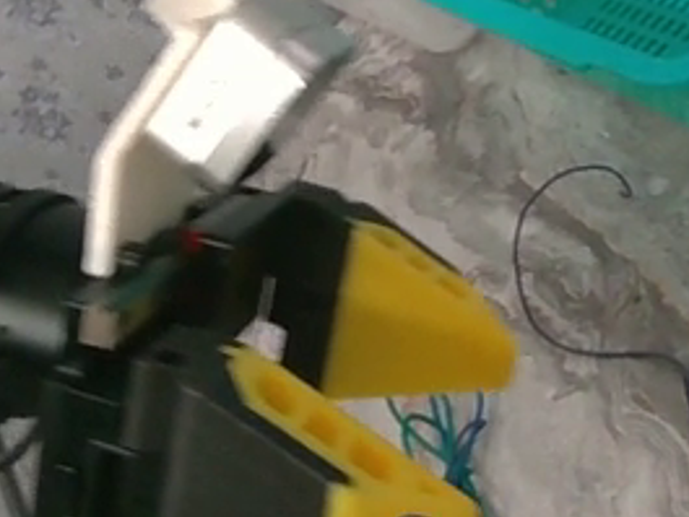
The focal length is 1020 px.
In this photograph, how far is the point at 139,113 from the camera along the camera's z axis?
23.3 cm

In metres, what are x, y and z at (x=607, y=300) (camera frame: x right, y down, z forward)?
(0.120, 0.019, 0.458)

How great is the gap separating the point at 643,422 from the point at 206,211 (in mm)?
230

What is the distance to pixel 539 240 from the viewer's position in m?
0.506

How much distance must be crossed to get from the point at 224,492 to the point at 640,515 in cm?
24.2

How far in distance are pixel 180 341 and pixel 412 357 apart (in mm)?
110

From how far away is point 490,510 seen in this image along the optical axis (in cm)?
43.5

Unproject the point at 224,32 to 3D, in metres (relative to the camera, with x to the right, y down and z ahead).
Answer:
(-0.026, -0.050, 0.224)

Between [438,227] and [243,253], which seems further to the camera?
[438,227]

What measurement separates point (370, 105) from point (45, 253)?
44.8 cm

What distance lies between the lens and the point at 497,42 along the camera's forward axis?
0.622m

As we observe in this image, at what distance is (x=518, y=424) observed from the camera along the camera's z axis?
450mm

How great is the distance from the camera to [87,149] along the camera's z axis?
0.784m

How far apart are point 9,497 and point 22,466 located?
0.021m

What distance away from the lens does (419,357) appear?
30.6cm

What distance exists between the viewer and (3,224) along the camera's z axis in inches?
9.80

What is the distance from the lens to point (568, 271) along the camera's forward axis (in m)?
0.482

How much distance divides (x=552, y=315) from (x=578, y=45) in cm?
13.3

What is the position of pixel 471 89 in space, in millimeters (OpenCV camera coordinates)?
(78, -103, 613)
